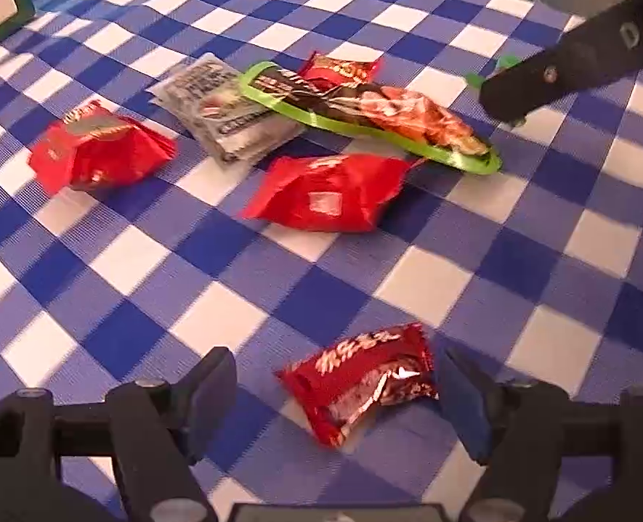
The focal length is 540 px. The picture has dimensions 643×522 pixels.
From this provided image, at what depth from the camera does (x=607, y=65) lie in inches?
4.93

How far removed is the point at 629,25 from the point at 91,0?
41.9cm

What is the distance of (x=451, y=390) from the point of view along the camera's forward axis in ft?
0.399

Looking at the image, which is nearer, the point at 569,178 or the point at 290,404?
the point at 290,404

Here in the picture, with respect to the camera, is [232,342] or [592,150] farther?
[592,150]

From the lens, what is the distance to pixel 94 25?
0.351m

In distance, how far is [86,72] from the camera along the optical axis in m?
0.317

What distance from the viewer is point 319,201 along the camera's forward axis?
20.5 cm

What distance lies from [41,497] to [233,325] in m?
0.139

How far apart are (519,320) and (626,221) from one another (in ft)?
0.239

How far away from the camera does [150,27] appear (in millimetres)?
342

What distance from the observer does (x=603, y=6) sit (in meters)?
0.970

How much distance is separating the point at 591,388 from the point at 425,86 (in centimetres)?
17.8

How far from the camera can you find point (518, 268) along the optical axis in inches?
7.88

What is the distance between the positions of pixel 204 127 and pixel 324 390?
0.138 meters

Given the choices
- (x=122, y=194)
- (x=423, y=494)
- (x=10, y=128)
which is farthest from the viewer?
(x=10, y=128)

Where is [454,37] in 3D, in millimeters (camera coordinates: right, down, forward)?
(80, -134, 300)

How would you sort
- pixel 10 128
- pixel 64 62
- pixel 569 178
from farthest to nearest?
pixel 64 62
pixel 10 128
pixel 569 178

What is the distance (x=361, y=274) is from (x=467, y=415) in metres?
0.103

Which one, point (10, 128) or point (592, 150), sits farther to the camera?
point (10, 128)

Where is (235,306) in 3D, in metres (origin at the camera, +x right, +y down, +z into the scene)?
(-0.033, 0.017, 0.204)

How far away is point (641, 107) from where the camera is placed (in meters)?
0.249

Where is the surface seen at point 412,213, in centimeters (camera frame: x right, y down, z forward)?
(3.7, -1.9, 22.2)
